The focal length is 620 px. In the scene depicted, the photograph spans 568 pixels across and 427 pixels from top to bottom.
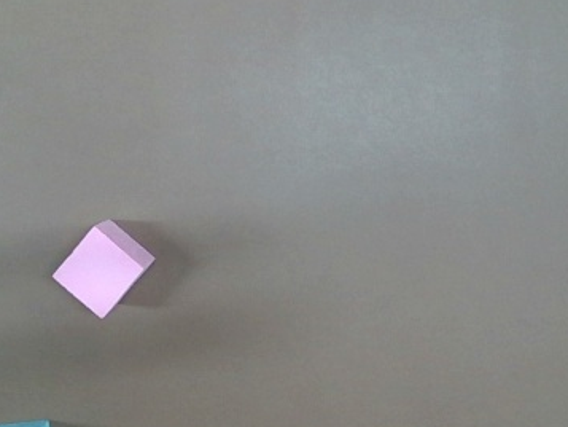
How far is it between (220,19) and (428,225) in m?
0.282

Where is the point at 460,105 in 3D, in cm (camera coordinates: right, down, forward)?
(17.0, -10.3, 59.5)

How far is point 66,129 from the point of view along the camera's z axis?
1.945ft

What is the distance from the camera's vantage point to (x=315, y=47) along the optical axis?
1.929ft

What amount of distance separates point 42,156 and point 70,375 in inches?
8.68

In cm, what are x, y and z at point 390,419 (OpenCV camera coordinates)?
(10.8, 21.0, 62.6)

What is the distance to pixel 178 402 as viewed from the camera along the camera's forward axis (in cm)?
62.1

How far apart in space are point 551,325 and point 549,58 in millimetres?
263

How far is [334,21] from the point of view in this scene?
0.586 metres

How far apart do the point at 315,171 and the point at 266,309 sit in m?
0.145

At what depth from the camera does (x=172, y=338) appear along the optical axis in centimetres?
61.5

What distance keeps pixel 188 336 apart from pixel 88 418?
13.5 cm

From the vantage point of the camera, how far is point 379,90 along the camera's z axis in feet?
1.945

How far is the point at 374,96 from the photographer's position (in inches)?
23.36

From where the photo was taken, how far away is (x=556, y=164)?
1.974 ft

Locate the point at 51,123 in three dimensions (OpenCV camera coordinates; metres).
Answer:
(-0.225, -0.087, 0.592)

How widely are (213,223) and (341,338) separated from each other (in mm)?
171

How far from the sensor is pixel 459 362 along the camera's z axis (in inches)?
24.43
